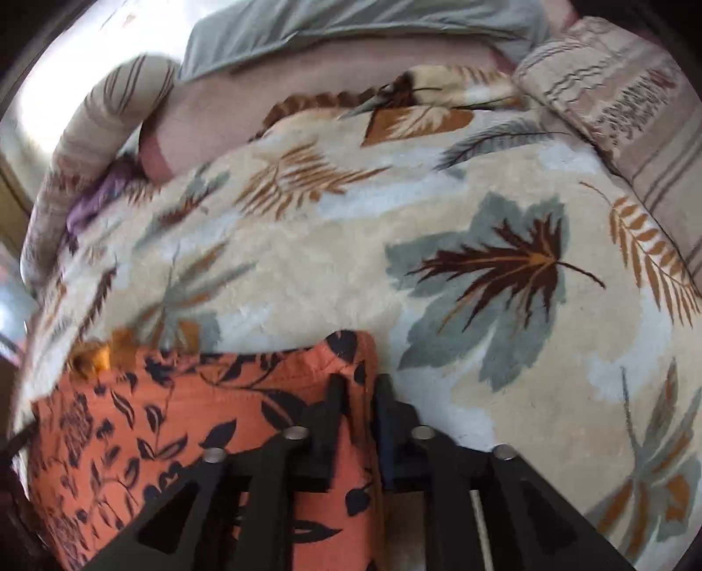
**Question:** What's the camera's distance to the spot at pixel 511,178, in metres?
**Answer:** 0.184

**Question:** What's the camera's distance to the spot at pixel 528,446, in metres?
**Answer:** 0.095

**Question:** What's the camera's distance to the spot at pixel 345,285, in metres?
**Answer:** 0.167

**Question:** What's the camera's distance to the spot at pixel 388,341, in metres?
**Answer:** 0.143

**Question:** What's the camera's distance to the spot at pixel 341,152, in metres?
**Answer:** 0.267

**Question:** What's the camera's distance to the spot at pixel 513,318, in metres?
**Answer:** 0.130

